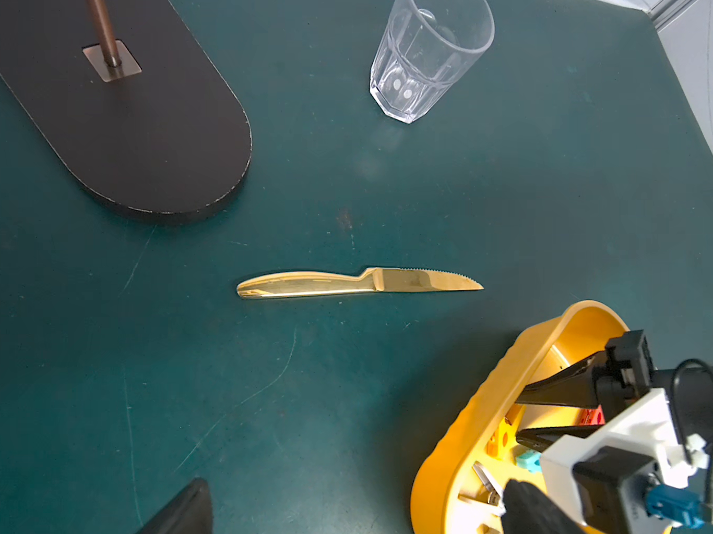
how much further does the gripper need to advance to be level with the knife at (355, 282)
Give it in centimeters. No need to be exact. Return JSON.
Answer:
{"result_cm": 20}
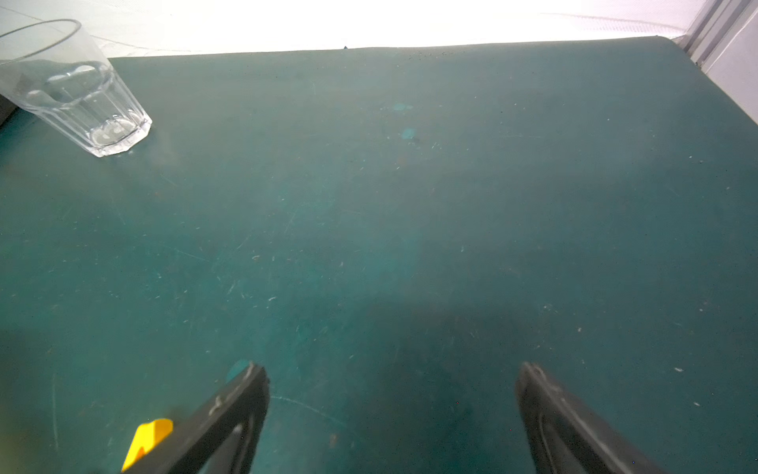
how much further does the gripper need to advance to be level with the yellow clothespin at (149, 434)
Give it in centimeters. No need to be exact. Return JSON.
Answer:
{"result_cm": 1}
